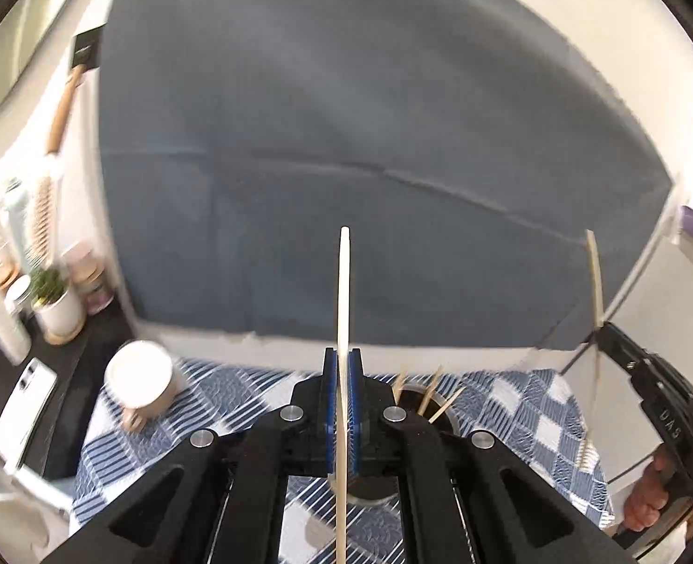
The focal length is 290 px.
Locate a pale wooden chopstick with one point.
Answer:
(344,291)

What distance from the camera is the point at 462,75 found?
0.25m

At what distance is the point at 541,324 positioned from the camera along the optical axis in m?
0.56

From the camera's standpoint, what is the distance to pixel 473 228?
381 millimetres

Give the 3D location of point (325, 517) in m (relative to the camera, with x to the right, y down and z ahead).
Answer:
(-0.024, 0.301, 0.276)

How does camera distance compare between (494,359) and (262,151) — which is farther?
(494,359)

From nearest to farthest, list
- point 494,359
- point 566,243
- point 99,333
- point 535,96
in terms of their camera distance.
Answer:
point 535,96 < point 99,333 < point 566,243 < point 494,359

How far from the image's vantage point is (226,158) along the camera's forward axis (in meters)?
0.29

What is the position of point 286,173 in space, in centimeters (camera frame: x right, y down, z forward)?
(-6.9, -12.6, 31.0)

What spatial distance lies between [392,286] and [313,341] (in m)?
0.17

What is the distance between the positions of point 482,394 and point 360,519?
0.34m

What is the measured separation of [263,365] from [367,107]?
468 mm

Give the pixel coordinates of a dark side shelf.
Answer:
(10, 370)

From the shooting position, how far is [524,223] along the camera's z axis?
0.38 meters

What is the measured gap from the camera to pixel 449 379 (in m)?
0.51

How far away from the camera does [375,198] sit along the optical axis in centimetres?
34.1

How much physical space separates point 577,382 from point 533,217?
74.5cm

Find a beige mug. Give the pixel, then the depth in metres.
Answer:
[140,386], 0.283 metres

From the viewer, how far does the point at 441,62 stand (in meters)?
0.24

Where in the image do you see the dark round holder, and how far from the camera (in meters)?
(427,403), 0.284 meters

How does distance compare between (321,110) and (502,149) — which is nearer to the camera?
(321,110)
